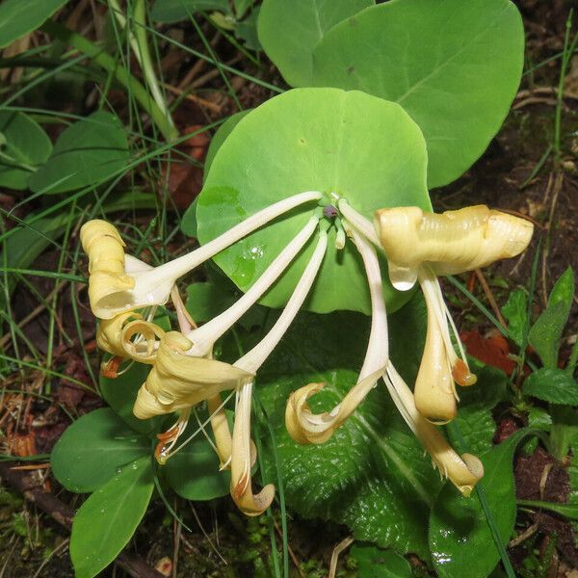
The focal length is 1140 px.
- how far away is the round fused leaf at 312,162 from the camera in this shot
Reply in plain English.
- The depth is 17.1 centimetres.
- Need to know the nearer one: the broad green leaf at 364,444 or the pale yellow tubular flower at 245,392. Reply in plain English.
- Looks like the pale yellow tubular flower.
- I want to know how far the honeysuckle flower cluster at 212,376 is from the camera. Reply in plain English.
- The camera is 14.6 centimetres from the honeysuckle flower cluster at 212,376.
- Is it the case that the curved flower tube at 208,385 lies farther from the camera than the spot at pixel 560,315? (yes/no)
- no
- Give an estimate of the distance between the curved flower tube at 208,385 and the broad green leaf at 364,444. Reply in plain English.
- They're about 6.1 centimetres apart.
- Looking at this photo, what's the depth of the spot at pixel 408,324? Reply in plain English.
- Roughly 20.3 centimetres.
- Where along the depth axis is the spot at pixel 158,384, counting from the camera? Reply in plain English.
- Estimated at 14.8 centimetres.
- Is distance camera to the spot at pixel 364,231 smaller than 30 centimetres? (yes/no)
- yes
